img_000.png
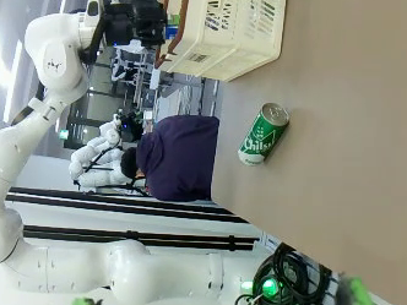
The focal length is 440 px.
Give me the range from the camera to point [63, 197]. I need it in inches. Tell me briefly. 71.8in.
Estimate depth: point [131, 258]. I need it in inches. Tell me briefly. 37.9in, roughly.
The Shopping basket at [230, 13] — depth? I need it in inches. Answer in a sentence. I'd say 31.8in.
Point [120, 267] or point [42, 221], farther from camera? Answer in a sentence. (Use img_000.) Point [42, 221] is further.
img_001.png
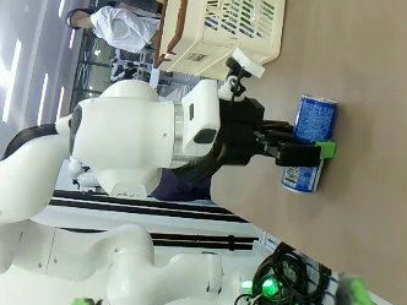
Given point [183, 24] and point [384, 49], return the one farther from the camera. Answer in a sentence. Point [183, 24], it's more distant.
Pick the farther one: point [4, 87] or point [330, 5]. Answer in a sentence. Point [4, 87] sits farther back.
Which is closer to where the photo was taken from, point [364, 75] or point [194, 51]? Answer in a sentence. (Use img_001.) That's point [364, 75].
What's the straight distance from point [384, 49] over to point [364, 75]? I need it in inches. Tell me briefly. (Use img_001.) Around 1.9in.
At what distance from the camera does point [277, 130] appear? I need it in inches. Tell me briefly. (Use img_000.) Around 30.2in.
